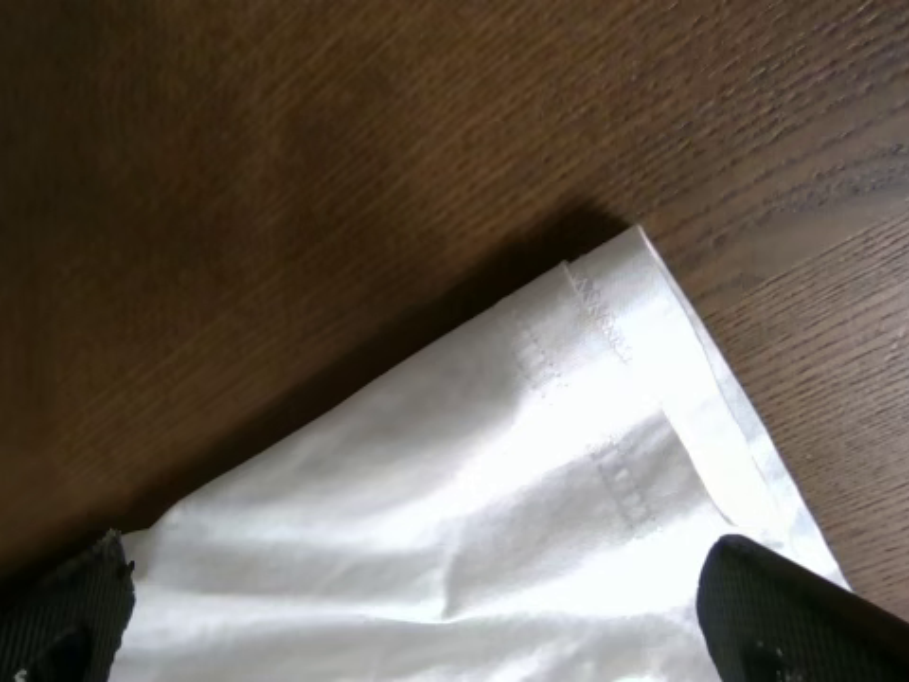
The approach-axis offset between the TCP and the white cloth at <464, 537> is 6 centimetres.
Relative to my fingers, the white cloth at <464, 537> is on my right.
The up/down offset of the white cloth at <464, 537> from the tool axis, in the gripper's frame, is 5 centimetres down.
